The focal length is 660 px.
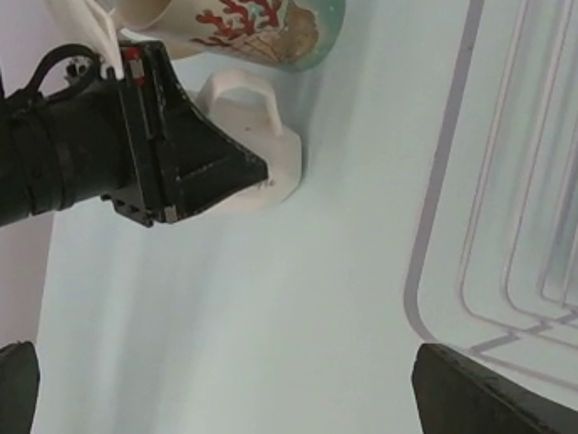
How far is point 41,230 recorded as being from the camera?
0.837 meters

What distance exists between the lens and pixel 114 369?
64.2 centimetres

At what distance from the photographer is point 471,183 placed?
39.0 cm

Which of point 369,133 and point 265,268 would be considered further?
point 265,268

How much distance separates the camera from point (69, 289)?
2.373ft

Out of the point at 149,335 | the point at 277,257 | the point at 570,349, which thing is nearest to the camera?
the point at 570,349

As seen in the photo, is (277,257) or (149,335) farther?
(149,335)

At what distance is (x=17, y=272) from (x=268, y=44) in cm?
54.3

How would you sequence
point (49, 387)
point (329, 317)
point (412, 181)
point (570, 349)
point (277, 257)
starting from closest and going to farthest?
point (570, 349)
point (412, 181)
point (329, 317)
point (277, 257)
point (49, 387)

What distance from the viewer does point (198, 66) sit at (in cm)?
58.5

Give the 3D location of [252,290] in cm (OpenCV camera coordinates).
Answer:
(-2.9, 5.8, 50.9)

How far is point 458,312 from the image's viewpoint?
38.5 cm

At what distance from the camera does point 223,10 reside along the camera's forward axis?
398 millimetres

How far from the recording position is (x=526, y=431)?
95 millimetres

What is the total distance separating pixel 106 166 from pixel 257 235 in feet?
0.596

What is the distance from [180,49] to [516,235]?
26.6 cm

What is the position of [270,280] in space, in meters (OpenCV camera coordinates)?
(-0.015, 0.049, 0.496)

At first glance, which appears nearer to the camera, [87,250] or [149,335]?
[149,335]

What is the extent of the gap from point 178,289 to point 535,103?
0.334 m

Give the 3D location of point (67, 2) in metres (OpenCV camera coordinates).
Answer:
(-0.112, -0.108, 0.333)

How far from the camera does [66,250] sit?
2.418ft

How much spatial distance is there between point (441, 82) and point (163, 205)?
7.20 inches

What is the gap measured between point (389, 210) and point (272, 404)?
171 millimetres
